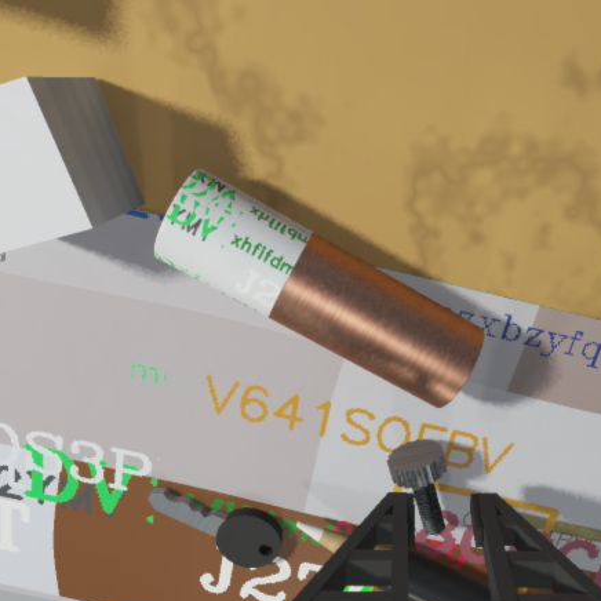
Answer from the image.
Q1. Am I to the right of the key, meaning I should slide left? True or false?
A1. true

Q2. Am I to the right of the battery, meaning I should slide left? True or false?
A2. true

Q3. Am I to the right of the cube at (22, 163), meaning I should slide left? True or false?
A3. true

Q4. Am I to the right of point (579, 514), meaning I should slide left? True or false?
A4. false

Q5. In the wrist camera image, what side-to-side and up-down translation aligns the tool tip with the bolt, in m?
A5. left: 0.005; up: 0.008

